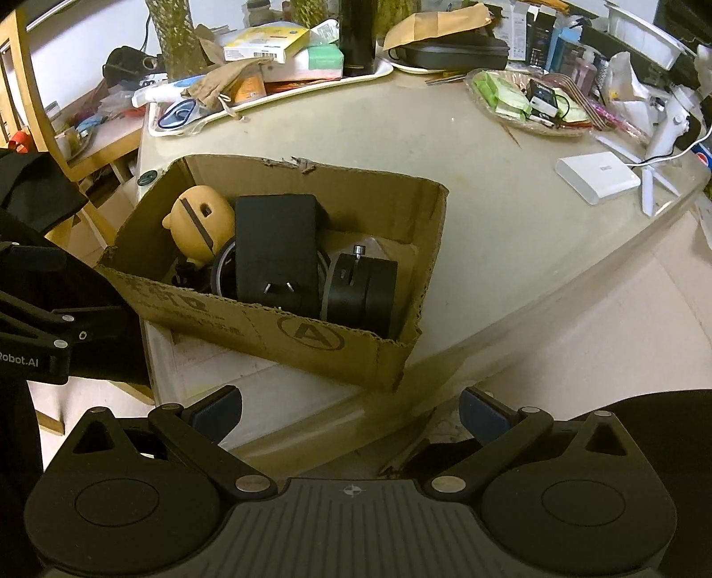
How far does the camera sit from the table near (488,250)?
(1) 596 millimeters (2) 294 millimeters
(2)
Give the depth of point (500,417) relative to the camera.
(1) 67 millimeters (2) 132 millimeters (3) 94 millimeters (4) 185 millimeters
(3)
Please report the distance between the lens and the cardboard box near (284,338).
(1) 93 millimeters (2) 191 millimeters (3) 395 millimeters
(2)
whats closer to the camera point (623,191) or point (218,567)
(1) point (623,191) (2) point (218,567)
(2)
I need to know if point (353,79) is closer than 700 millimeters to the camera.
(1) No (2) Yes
(2)
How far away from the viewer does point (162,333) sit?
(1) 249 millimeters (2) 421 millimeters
(1)
